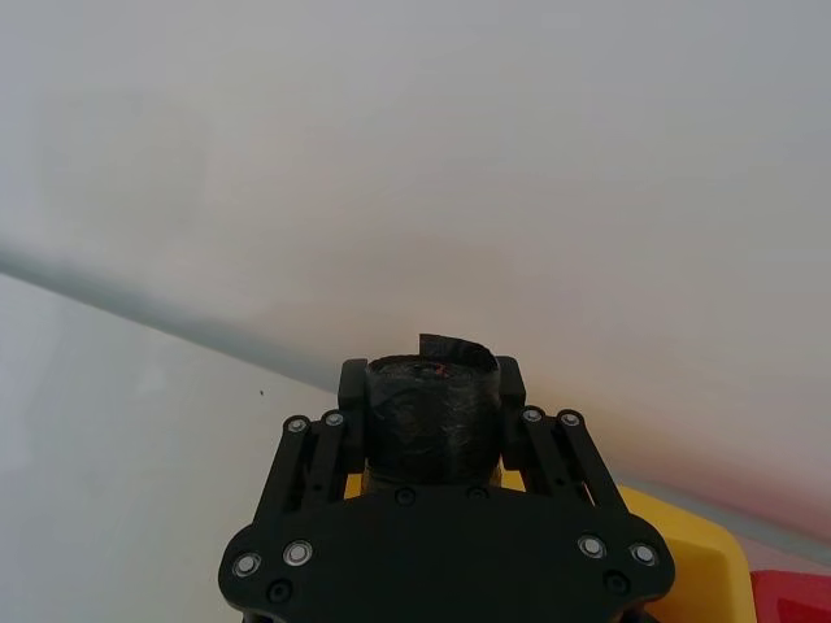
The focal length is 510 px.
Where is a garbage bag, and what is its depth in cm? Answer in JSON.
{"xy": [431, 421], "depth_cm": 15.2}
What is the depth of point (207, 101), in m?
0.155
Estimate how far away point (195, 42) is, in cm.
14.0
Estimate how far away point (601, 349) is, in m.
0.206
